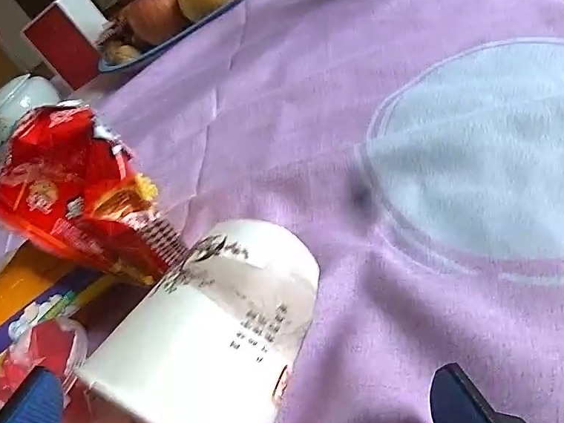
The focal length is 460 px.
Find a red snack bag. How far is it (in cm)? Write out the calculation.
Location: (66, 187)
Edge pixels: (59, 256), (126, 149)
Apparent size = sqrt((126 - 59)^2 + (256 - 149)^2) = 126 px
Physical size: about 5.9 cm
Depth = focal length * physical size / apparent size = 460 * 5.9 / 126 = 21.5 cm
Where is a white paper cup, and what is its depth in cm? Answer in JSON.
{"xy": [198, 361], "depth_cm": 13.7}
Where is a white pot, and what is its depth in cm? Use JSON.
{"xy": [24, 93], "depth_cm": 58.8}
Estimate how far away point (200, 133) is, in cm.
31.9
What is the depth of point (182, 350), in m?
0.139
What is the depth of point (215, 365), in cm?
13.7
